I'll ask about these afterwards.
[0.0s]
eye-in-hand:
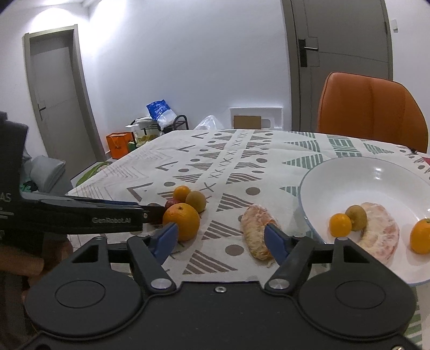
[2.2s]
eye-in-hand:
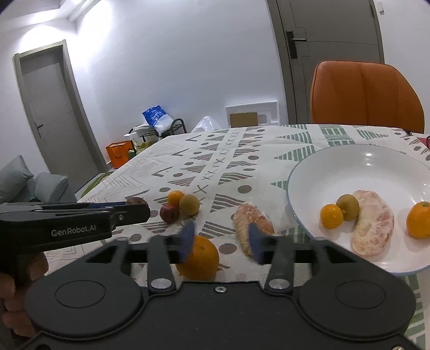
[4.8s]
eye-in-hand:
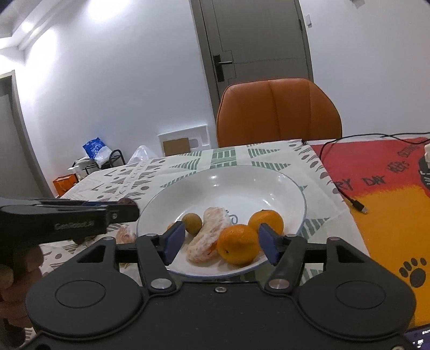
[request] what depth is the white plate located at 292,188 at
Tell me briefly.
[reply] 24.0 centimeters.
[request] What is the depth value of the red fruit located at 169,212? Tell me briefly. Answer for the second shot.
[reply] Looks like 24.2 centimeters.
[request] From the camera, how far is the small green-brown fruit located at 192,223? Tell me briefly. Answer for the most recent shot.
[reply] Close to 23.8 centimeters.
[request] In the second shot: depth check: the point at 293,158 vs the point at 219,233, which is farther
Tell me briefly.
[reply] The farther one is the point at 293,158.
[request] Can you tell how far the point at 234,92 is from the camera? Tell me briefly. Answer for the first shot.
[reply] Depth: 160.6 centimeters.
